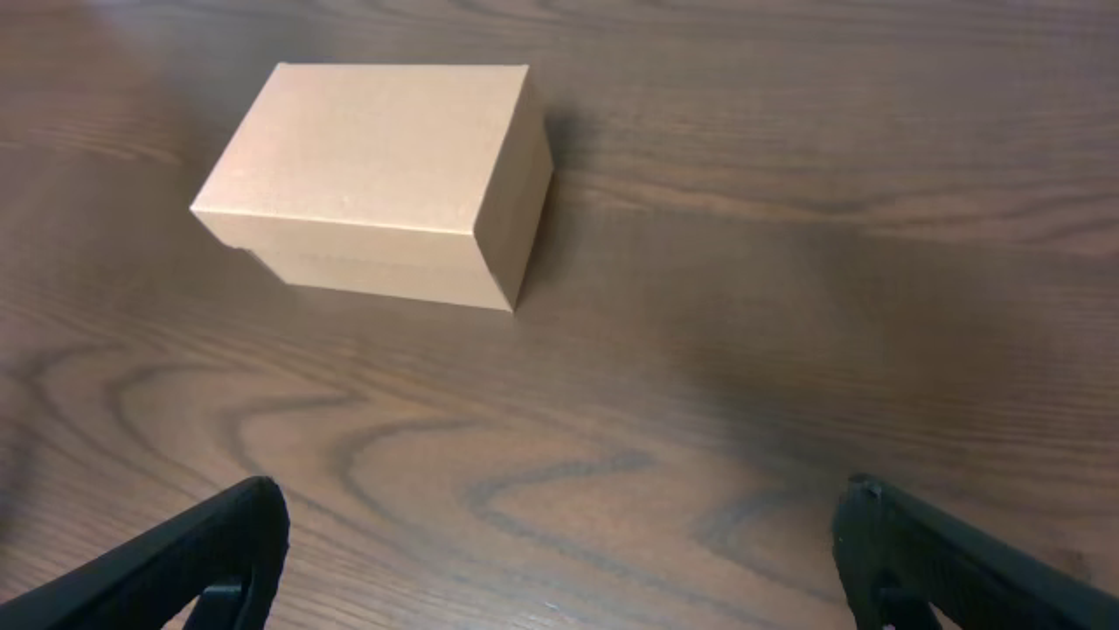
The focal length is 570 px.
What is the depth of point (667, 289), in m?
0.386
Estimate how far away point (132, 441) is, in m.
0.404
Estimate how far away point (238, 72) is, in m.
0.589
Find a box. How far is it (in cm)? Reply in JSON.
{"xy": [375, 189], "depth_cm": 33.3}
